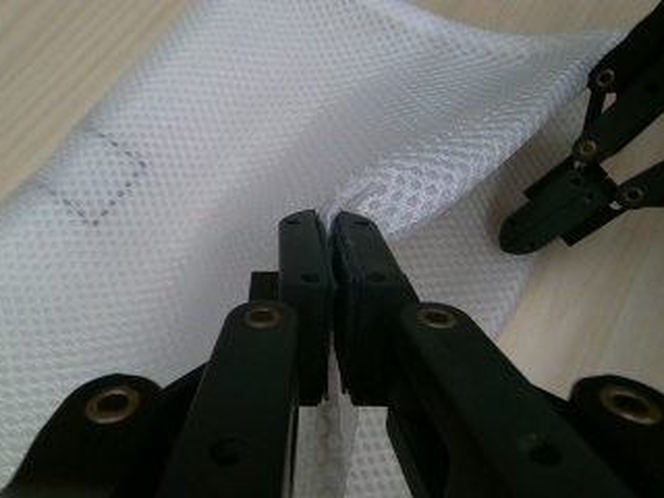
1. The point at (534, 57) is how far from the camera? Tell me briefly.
Approximately 21.8 centimeters.
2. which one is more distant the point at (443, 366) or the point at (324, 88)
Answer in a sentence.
The point at (324, 88) is further away.
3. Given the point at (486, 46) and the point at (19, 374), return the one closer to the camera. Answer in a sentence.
It looks like the point at (19, 374) is nearer.
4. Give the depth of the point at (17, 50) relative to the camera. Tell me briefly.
Depth: 20.1 centimeters.
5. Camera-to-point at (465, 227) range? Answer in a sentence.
It's 19.5 centimeters away.
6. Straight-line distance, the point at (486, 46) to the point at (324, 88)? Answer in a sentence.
It comes to 8.3 centimeters.
